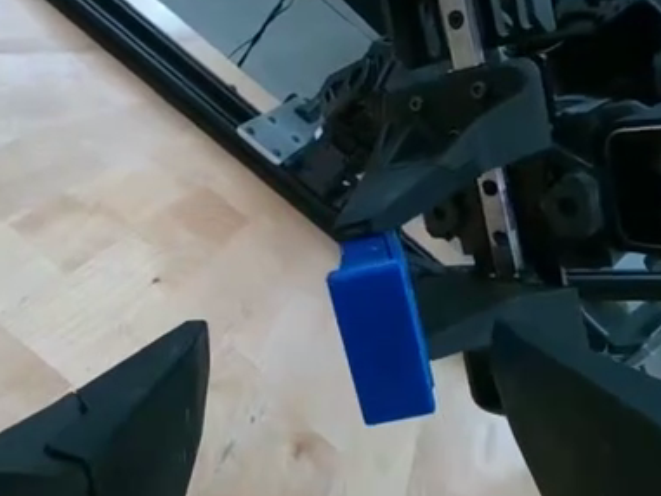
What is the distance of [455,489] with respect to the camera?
1.227ft

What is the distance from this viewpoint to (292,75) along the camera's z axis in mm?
3091

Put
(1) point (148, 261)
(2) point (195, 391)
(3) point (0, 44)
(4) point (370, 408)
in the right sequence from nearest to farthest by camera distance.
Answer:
(2) point (195, 391) → (4) point (370, 408) → (1) point (148, 261) → (3) point (0, 44)

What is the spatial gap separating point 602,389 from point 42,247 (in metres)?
0.296

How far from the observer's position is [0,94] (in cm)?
36.2

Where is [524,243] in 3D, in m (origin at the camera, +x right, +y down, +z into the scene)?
(0.072, -0.002, 0.212)

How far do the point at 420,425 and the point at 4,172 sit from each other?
1.036 feet

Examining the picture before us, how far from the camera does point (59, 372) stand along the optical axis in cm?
25.6

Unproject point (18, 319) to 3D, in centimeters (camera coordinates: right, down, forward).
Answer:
(-15.0, 3.5, 26.1)

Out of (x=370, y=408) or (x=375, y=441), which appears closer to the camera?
(x=370, y=408)

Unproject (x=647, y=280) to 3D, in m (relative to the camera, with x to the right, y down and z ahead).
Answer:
(0.247, 0.025, 0.452)

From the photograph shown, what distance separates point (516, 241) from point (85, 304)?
0.216m

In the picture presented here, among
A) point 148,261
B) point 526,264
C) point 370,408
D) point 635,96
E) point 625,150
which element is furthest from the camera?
point 148,261

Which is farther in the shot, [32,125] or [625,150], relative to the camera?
[32,125]

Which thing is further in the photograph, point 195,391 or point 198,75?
point 198,75

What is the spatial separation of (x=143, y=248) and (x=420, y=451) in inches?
8.87

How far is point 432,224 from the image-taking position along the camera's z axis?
0.759 ft

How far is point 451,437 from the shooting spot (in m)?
0.411

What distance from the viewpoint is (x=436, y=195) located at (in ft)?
0.546

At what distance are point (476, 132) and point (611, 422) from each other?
116mm

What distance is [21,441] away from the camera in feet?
0.198

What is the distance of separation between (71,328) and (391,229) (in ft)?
0.637

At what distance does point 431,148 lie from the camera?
0.639 feet
